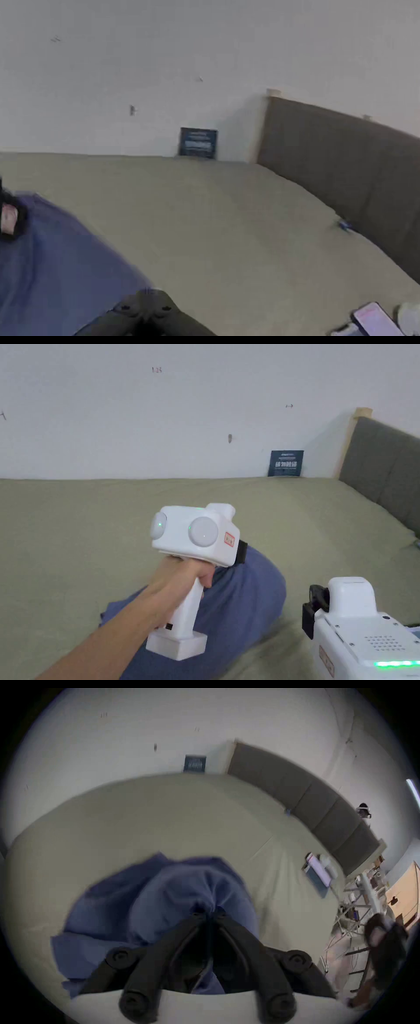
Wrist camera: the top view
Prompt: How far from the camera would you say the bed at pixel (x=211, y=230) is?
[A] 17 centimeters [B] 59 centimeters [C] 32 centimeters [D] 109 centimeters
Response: B

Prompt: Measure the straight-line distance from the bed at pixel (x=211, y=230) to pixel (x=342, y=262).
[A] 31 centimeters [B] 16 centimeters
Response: A

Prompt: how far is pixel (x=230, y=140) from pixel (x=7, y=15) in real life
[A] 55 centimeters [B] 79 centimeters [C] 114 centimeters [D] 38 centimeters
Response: C

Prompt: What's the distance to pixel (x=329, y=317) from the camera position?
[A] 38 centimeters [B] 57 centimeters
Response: A

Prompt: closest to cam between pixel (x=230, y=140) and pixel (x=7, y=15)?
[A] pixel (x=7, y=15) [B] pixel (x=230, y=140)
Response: A

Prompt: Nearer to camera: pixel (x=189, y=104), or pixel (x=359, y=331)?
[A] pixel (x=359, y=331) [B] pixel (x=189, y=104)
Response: A

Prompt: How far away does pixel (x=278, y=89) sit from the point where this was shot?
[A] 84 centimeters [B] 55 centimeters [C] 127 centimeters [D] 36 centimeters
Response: C

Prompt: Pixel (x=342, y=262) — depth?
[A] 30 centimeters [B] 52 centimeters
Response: B

